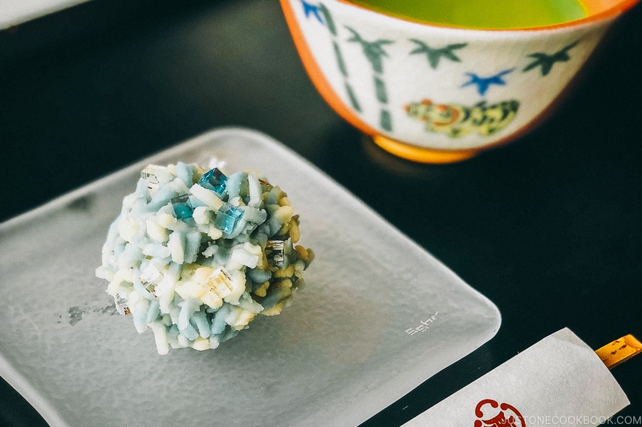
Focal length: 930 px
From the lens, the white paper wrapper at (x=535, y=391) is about 21.8 cm away.
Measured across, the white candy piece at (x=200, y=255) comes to 4.8 cm.
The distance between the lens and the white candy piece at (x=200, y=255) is 21.8 cm.
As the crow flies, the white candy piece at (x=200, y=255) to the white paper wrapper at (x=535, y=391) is 8.5 cm.
